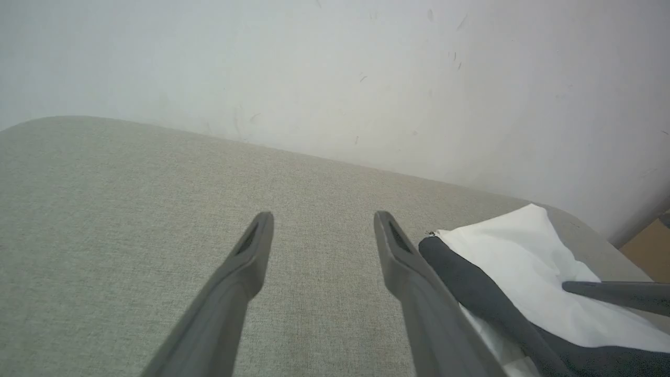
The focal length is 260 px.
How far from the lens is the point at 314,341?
0.184 metres

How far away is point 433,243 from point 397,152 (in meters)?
0.371

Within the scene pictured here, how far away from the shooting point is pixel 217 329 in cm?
5.7

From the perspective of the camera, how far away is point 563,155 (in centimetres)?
67.0

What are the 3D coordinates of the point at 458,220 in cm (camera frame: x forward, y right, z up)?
(35.1, 17.2, -5.4)

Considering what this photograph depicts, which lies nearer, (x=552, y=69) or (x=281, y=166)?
(x=281, y=166)

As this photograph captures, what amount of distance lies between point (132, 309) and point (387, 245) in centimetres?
19.2

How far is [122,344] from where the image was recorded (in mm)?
156

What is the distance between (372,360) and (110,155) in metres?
0.362

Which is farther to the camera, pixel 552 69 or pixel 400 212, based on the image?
pixel 552 69

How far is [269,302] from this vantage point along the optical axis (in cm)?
19.8

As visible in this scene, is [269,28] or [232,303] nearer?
[232,303]

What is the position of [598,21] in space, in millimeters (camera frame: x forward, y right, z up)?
(483, 537, 325)

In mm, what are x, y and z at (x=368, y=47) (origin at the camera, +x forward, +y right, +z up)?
(481, 66, 251)

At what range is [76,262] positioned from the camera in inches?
7.36

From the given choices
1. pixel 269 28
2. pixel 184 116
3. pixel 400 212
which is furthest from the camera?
pixel 184 116

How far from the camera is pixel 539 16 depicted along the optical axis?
1.549 feet

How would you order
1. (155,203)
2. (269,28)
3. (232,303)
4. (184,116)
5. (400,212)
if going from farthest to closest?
(184,116)
(269,28)
(400,212)
(155,203)
(232,303)

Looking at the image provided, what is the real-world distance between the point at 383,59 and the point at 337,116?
143 mm

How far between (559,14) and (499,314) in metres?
0.595

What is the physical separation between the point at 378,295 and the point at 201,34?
50.0 cm

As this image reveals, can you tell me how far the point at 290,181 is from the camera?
0.341 metres

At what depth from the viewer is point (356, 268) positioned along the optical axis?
244 millimetres
